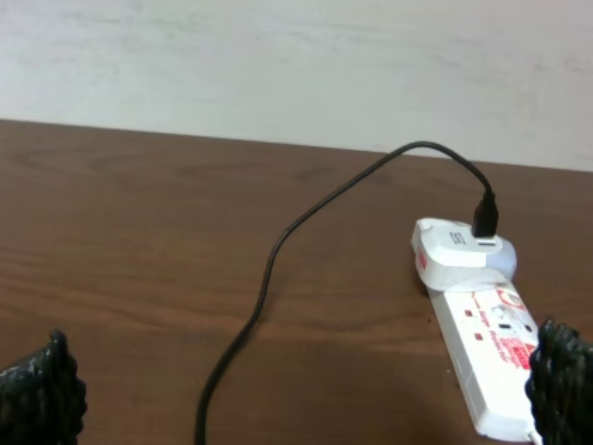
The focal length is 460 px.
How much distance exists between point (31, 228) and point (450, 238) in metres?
0.359

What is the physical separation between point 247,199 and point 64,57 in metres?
0.310

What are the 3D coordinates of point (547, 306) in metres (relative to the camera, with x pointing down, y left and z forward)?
(0.067, -0.202, 0.367)

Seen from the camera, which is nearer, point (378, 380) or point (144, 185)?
point (378, 380)

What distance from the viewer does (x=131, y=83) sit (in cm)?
57.8

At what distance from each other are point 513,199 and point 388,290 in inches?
9.65

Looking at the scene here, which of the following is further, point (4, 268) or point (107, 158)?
point (107, 158)

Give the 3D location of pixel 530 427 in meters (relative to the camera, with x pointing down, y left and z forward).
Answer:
(0.115, -0.131, 0.256)

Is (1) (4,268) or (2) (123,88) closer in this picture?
(1) (4,268)

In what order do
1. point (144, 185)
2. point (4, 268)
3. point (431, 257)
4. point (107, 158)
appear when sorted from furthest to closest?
point (107, 158), point (144, 185), point (4, 268), point (431, 257)

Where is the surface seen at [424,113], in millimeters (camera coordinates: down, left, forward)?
(-142, -166, 589)

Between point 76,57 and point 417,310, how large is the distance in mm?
504

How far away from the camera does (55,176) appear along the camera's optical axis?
0.493m

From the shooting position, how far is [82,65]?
0.568 m

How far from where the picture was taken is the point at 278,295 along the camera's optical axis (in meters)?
0.357

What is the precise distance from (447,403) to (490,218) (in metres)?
0.135

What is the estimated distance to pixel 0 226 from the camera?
408mm

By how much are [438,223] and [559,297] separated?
0.410ft

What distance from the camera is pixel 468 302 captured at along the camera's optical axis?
32.2cm

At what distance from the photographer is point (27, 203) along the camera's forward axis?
44.2 centimetres

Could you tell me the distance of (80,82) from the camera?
1.900ft

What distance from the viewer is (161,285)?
1.169 feet

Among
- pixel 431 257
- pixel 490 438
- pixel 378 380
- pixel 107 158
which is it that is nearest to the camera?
pixel 490 438
